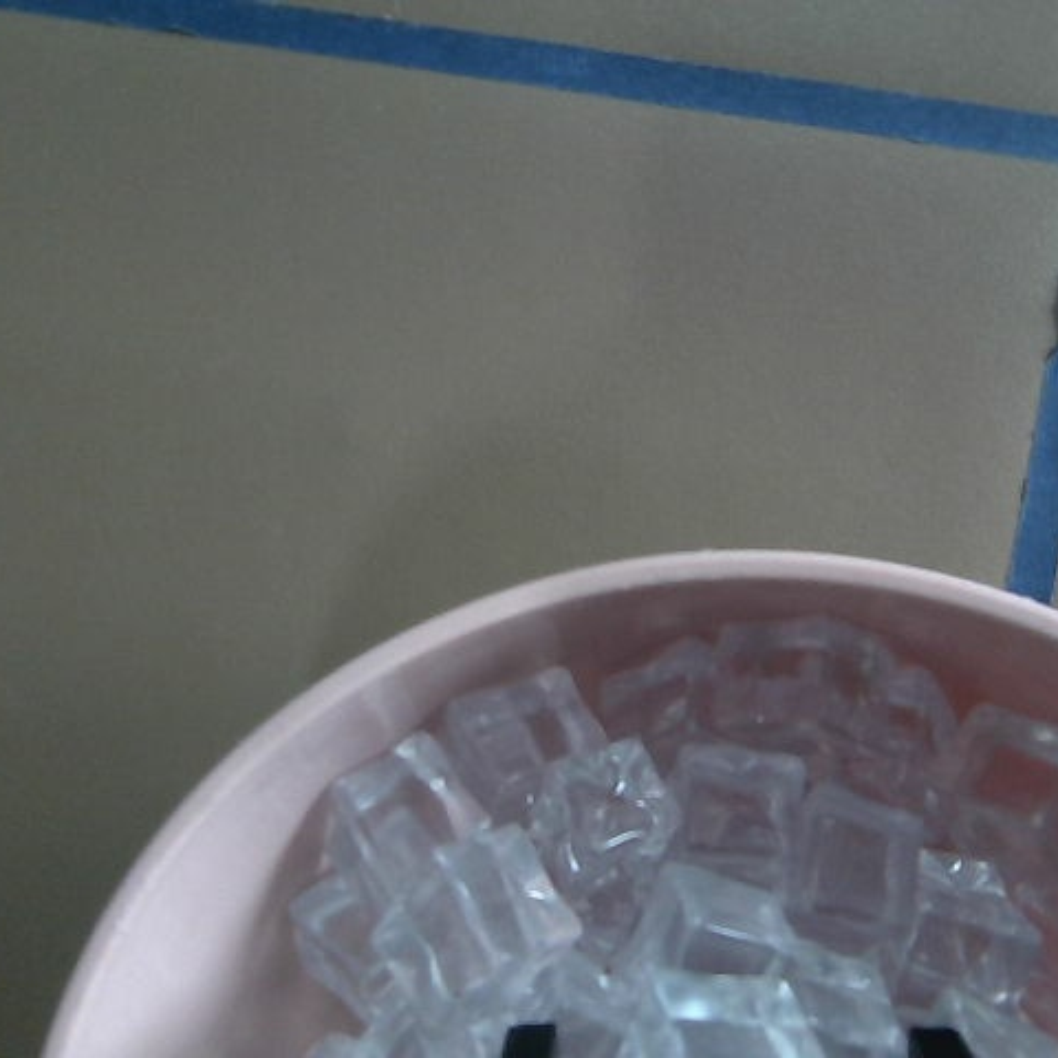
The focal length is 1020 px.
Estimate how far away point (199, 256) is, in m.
0.236
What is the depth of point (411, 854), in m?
0.170
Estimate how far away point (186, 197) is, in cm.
23.6
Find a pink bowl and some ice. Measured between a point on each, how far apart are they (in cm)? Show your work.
Pink bowl: at (188, 970), depth ≈ 16.0 cm
Ice: at (512, 728), depth ≈ 18.0 cm
Gap in the image plane ≈ 5.9 cm
Depth gap = 18.0 - 16.0 = 2.0 cm
Total distance = √(gap in the image plane² + depth gap²) = √(5.9² + 2.0²) = 6.2 cm
